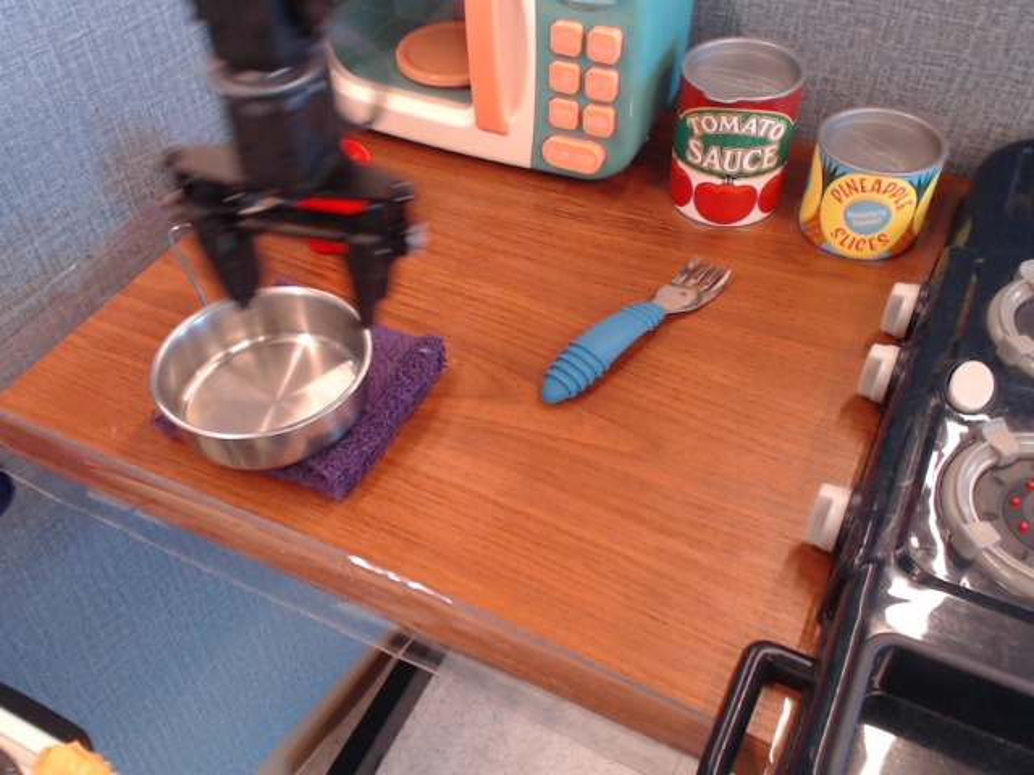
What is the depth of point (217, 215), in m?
0.388
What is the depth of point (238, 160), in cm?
36.8
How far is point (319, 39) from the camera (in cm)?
35.8
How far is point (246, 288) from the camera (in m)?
0.419
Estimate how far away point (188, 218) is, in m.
0.389
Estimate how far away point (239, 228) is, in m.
0.397
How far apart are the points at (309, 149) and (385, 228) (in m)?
0.041
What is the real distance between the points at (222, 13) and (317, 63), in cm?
3.5
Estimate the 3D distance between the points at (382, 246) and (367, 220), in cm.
1.1
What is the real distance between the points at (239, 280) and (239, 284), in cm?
0.2
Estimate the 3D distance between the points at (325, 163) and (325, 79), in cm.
3.1
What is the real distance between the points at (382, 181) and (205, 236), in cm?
7.7
